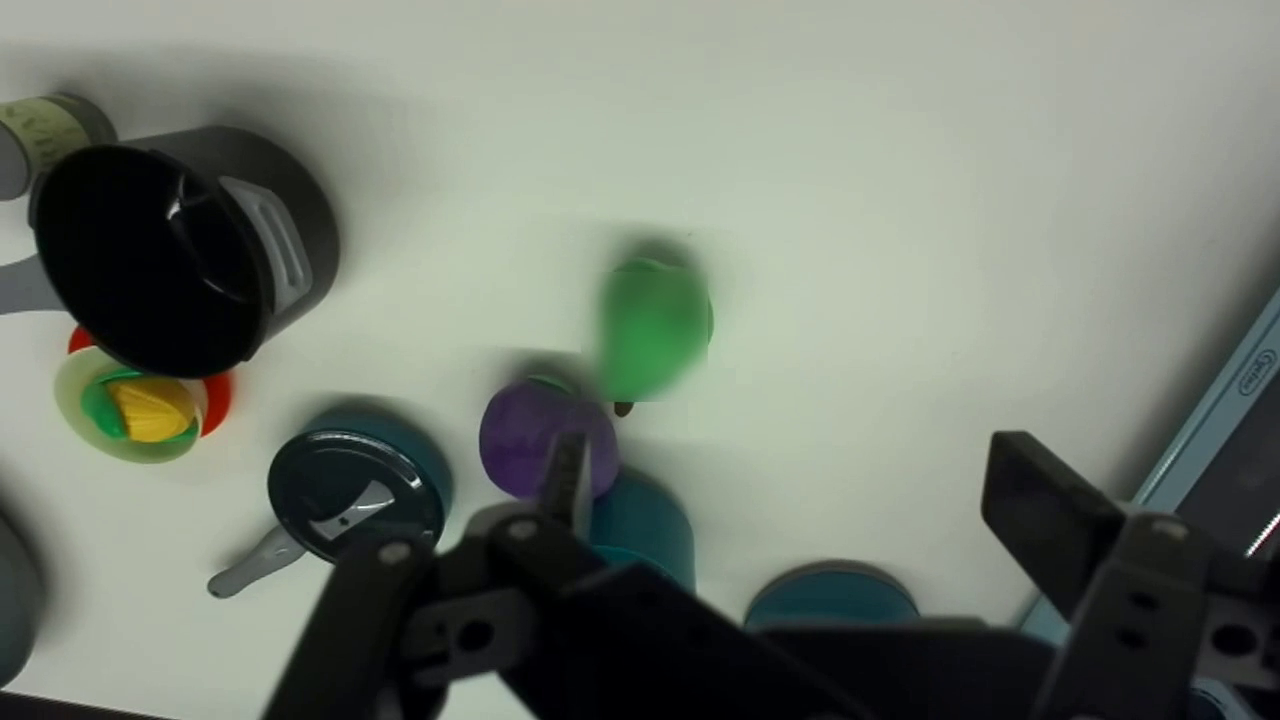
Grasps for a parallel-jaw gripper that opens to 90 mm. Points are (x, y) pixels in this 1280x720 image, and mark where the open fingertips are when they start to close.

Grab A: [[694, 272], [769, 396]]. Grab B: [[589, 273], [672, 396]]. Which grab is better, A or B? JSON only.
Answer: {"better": "B", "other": "slips"}

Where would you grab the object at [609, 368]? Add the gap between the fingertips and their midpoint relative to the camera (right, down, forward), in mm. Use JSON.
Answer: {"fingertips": [[583, 319], [725, 338]], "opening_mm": 77, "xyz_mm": [6, -18, 394]}

